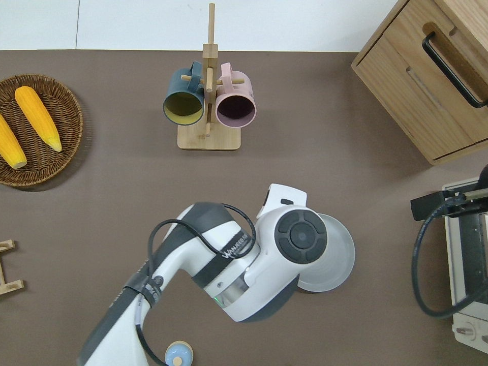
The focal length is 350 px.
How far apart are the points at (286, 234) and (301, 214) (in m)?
0.034
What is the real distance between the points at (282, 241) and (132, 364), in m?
0.213
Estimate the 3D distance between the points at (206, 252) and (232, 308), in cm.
8.1
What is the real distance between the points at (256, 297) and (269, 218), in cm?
10.3
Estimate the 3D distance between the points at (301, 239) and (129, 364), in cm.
23.7
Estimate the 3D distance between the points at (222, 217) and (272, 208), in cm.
13.0
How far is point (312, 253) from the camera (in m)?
0.430
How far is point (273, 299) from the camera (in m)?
0.456
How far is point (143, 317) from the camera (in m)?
0.402
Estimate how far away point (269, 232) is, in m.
0.443
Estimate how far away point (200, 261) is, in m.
0.462
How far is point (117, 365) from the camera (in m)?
0.361
